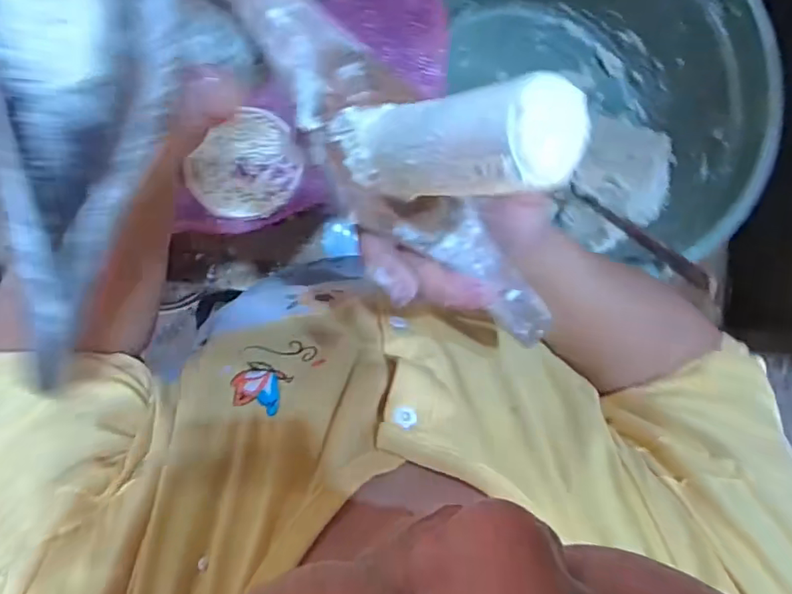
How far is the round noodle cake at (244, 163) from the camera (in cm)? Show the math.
Endpoints: (183, 163), (304, 163)
True size ≈ 9.5 cm
Size in the image = 304 − 183 = 121 px
Focal length ≈ 530 px
Distance from the camera = focal length × true size / size in the image = 530 × 9.5 / 121 = 41.6 cm
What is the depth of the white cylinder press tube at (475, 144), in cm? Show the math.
Endpoints: (347, 169), (591, 121)
True size ≈ 8.3 cm
Size in the image = √((591 − 347)² + (169 − 121)²) = 249 px
Distance from the camera = focal length × true size / size in the image = 530 × 8.3 / 249 = 17.7 cm
